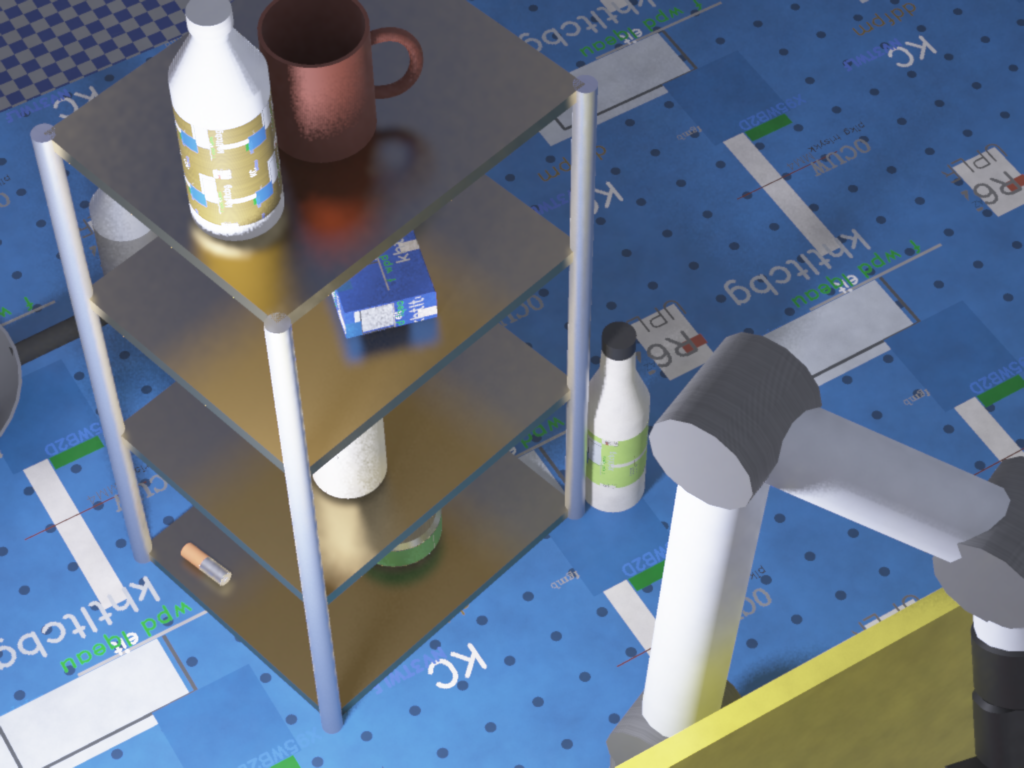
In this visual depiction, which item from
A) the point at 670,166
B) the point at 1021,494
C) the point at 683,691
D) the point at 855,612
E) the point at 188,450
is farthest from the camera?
the point at 670,166

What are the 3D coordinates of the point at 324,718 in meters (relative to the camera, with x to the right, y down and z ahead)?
(-0.162, 0.288, 2.138)

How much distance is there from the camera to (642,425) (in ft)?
7.209

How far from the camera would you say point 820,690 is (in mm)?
1869

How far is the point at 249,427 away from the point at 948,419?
77.4cm

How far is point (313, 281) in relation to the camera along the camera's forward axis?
171.9cm

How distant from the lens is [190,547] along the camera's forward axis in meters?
2.240

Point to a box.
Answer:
[387,291]

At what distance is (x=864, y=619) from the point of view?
2.222 meters

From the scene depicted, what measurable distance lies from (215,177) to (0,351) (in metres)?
0.748

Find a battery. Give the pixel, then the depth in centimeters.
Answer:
(206,564), 222.9 centimeters

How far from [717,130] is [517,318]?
320 mm

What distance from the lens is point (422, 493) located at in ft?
6.774

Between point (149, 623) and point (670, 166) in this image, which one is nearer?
point (149, 623)

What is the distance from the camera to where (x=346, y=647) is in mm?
2194

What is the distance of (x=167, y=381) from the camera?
2.383 meters

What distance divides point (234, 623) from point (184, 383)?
1.212ft

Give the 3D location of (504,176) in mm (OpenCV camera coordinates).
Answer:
(-8, -212, 2532)

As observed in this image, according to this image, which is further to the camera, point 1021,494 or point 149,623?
point 149,623
